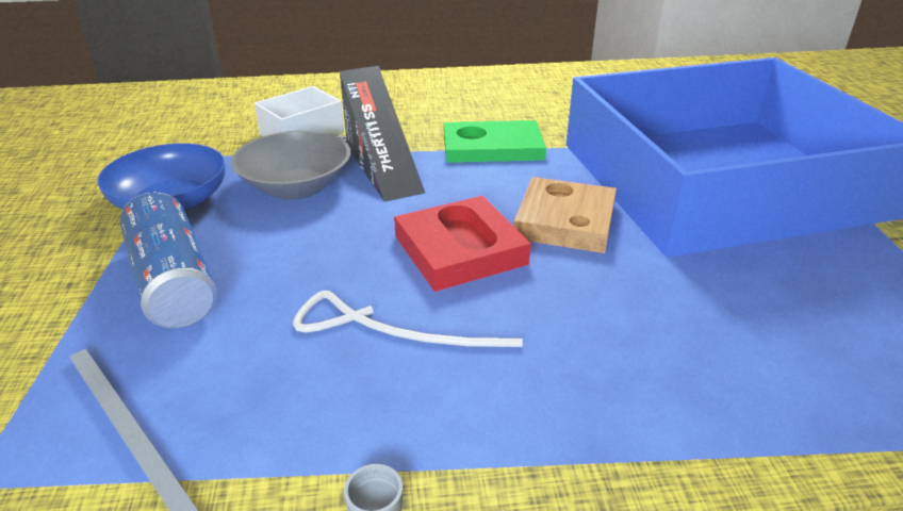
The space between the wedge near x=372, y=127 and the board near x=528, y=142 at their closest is 1.8 inches.
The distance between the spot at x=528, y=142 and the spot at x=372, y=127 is 6.8 inches.
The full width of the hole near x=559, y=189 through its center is 1.1 inches.
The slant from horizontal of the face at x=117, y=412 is 0 deg.
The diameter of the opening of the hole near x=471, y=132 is 1.4 inches.
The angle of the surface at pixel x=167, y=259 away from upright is 90 deg.
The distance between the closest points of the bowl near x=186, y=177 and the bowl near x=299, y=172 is 0.2 inches.
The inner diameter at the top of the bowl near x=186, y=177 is 4.5 inches.
